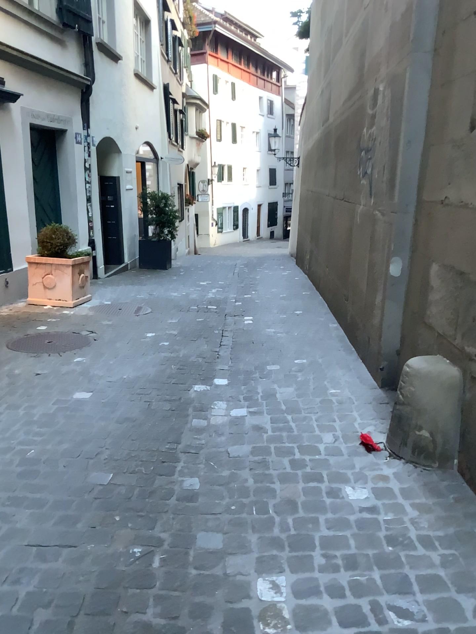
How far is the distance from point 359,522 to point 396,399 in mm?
783

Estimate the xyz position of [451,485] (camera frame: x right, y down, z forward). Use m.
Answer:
(0.94, 0.77, 2.31)

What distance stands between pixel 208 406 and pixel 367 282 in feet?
5.33

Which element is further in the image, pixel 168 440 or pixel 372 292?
pixel 372 292

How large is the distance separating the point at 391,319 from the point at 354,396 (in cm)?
54

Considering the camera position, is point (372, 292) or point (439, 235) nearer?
point (439, 235)

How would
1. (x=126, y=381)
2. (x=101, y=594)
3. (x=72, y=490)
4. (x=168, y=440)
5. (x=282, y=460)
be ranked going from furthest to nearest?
(x=126, y=381)
(x=168, y=440)
(x=282, y=460)
(x=72, y=490)
(x=101, y=594)

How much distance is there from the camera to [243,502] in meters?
2.18

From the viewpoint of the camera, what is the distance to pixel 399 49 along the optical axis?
3.16 metres

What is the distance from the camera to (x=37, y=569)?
5.73 feet

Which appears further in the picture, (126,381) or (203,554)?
(126,381)

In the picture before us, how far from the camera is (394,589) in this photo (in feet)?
5.52

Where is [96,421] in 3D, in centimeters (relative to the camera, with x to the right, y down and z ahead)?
(-78, 62, 292)

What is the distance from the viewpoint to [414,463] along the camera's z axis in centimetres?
248

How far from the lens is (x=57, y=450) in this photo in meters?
2.56

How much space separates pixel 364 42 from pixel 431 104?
1.82m

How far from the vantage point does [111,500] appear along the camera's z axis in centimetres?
216

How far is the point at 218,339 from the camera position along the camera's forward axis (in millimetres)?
4762

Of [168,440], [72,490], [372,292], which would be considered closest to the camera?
[72,490]

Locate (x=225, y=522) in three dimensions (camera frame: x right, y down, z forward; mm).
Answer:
(-44, 825, 2041)

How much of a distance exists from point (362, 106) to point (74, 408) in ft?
10.6

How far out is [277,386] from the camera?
3.55 metres

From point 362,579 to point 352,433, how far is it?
112 cm
